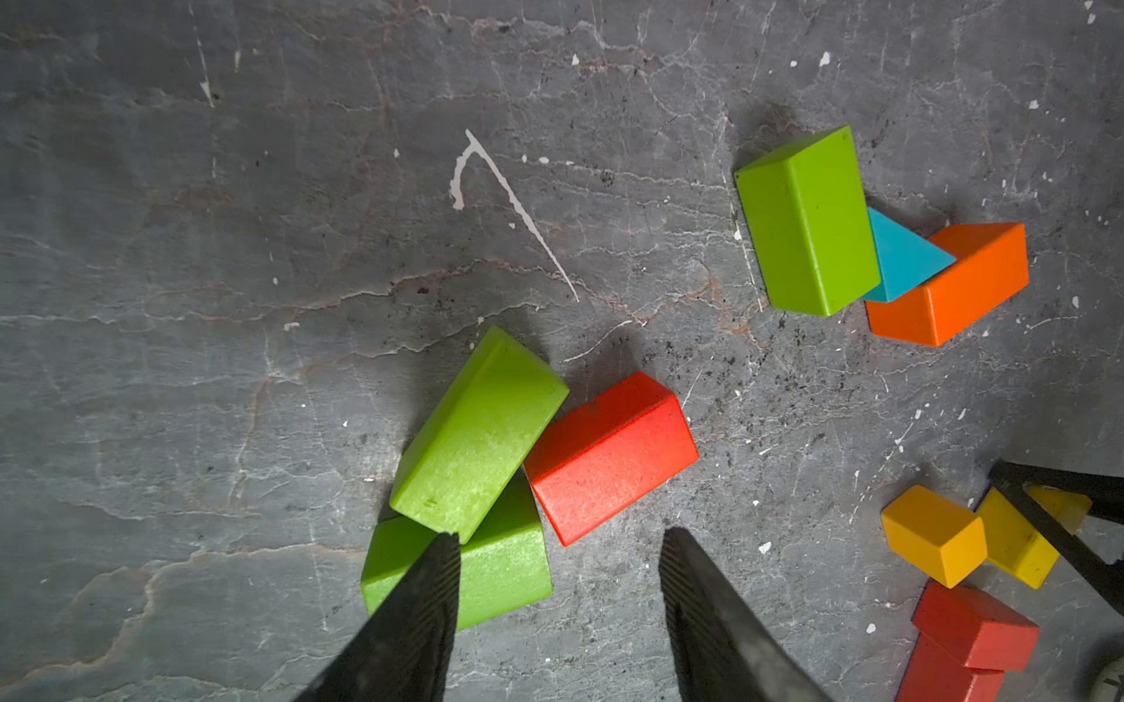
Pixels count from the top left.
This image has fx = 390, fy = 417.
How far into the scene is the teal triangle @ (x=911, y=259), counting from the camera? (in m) 0.159
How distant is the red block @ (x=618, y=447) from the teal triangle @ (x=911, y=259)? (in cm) 13.9
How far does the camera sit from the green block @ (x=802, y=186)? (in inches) 5.5
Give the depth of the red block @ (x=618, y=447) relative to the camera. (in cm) 13.9
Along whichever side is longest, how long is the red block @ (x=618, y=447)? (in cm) 5.9
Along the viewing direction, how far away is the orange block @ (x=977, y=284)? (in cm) 17.2
